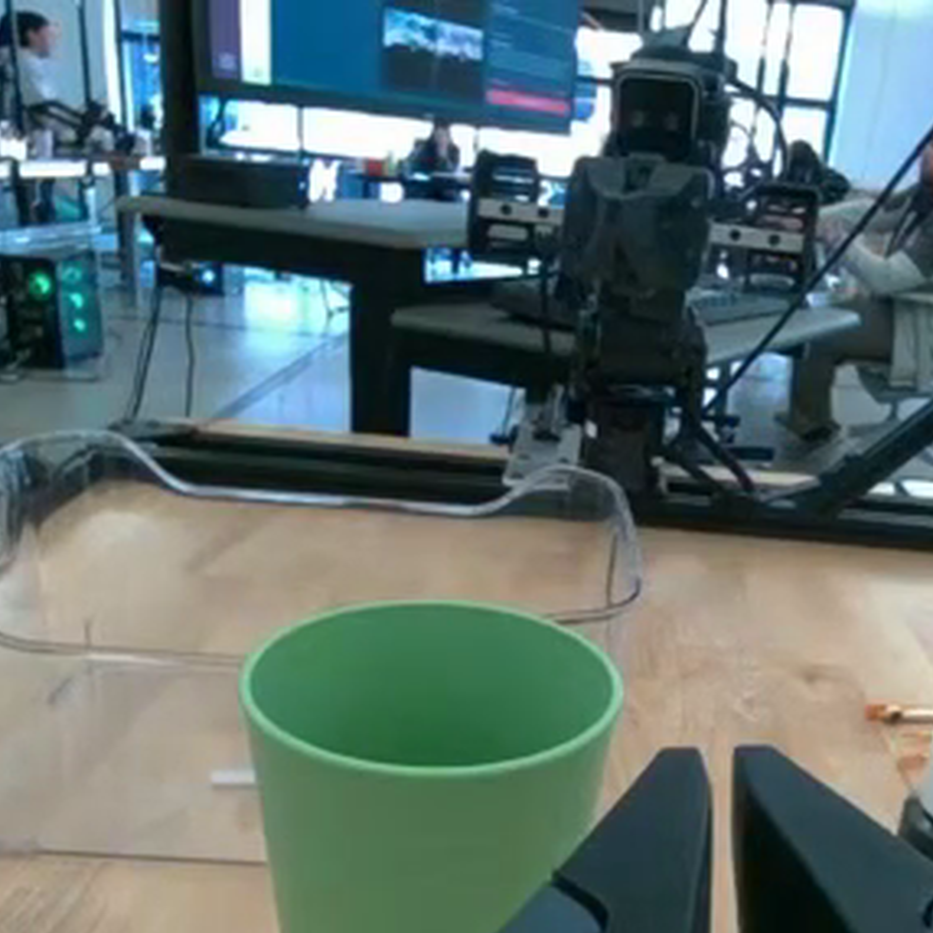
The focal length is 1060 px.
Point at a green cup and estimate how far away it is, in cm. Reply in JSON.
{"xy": [432, 706], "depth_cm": 27.6}
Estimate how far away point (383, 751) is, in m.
0.273
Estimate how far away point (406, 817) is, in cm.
20.7
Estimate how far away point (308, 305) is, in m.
5.018
